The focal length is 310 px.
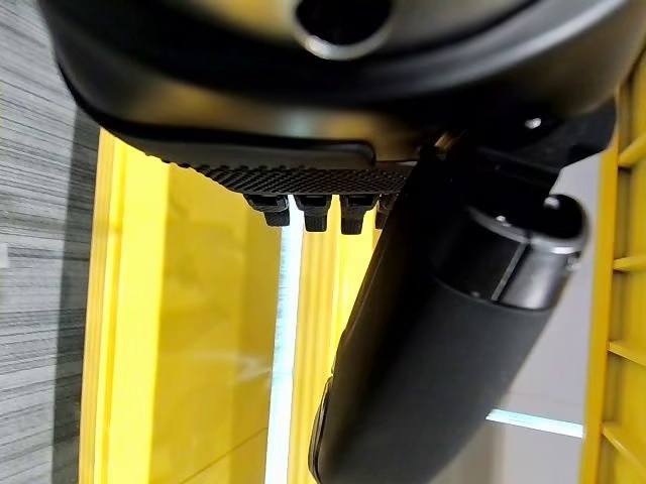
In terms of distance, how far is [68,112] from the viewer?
52.2cm

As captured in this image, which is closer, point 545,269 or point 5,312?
point 545,269

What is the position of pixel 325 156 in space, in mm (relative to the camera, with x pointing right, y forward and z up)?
(-3, 69, 22)

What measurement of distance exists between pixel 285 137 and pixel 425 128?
0.028 m

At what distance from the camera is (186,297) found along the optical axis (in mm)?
561

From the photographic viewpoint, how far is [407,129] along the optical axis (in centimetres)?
6.1

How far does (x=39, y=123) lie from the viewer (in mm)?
489

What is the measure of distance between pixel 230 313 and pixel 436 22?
0.686m

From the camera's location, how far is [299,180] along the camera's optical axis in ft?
0.297

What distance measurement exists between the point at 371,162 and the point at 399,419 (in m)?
0.072

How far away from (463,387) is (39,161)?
27.22 inches

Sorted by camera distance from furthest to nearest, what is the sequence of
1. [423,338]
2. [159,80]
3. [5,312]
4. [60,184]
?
[60,184] → [5,312] → [423,338] → [159,80]

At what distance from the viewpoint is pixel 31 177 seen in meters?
0.485

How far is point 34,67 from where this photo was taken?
476 mm

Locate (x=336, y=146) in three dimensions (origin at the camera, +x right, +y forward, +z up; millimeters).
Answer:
(0, 66, 23)

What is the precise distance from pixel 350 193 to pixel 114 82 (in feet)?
0.230

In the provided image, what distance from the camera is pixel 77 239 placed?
1.798 ft

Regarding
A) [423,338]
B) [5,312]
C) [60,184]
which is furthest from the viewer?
[60,184]

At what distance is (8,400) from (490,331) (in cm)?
72.4

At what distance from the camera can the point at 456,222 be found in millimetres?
62

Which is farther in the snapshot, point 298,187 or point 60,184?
point 60,184

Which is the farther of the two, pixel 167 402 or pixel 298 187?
pixel 167 402

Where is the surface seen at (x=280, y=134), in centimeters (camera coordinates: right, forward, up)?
(-1.2, 6.3, 2.5)
